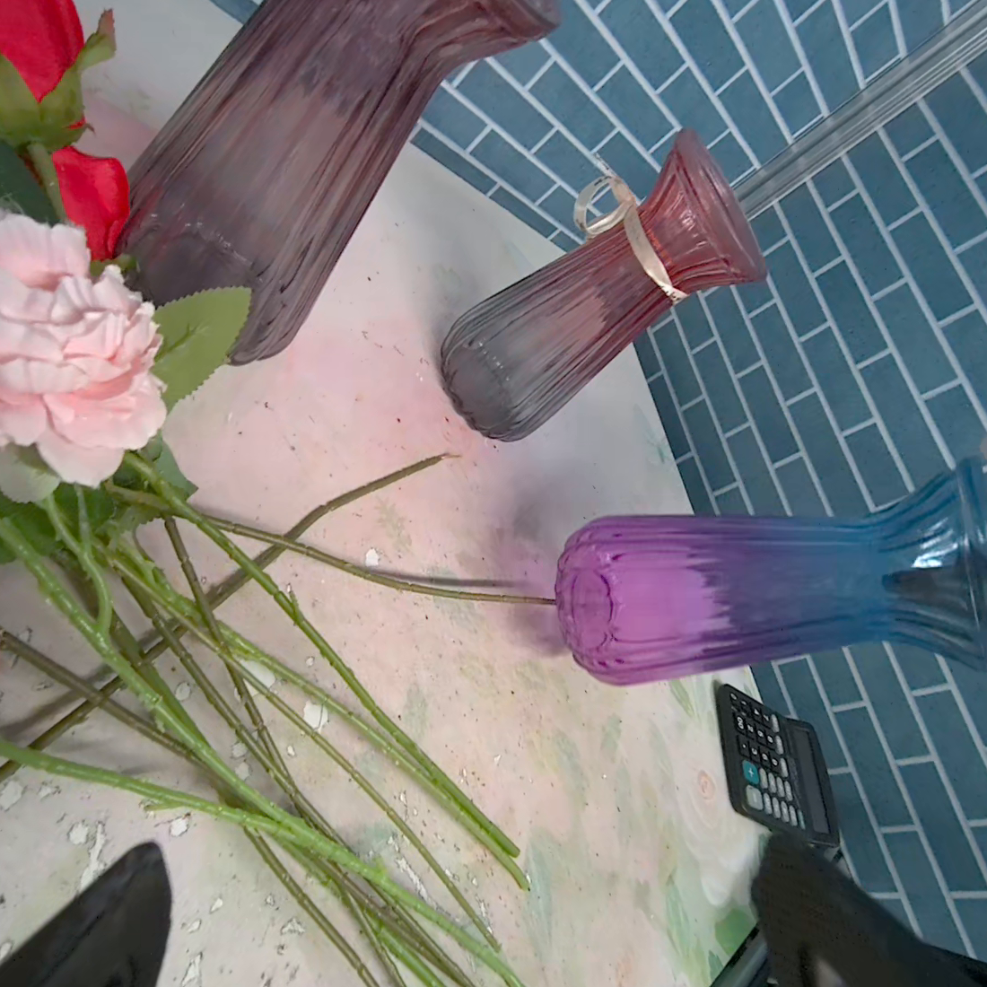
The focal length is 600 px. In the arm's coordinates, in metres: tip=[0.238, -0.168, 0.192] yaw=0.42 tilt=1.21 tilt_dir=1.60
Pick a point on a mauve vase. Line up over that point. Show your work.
Mauve vase: pixel (685, 595)
Spot straight below the gripper: (68, 912)
Gap right in the image ≈ 0.228 m
Gap up in the image ≈ 0.139 m
Image right, in the arm's axes = (cos(yaw), sin(yaw)) = (cos(0.42), sin(0.42)) = (0.913, 0.408)
Image up, in the arm's axes = (-sin(yaw), cos(yaw)) = (-0.408, 0.913)
Move = gap right × image right + gap up × image up = 0.228 × (0.913, 0.408) + 0.139 × (-0.408, 0.913) = (0.151, 0.220) m
Goal = tip + move = (0.238, -0.168) + (0.151, 0.220) = (0.389, 0.052) m
Length of the move = √(0.151² + 0.220²) = 0.267 m
Lined up already (within 0.02 m)? 0.267 ≥ 0.02, so no
